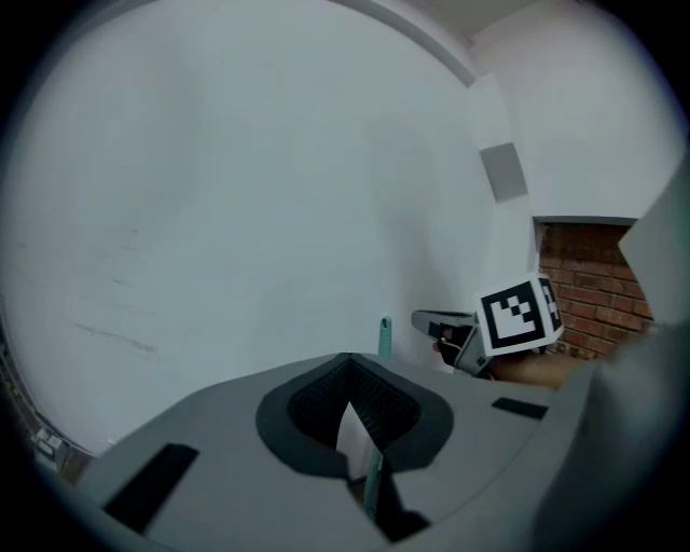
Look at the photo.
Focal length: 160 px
1. How far back from the lens is the point at (352, 225)?
It's roughly 11.1 inches from the lens.
2. i need the depth for the point at (312, 147)
The point at (312, 147) sits about 9.1 inches away.
3. Tell me how far into the scene the point at (226, 325) sits, measured from the camera.
The camera is 8.7 inches from the point at (226, 325).
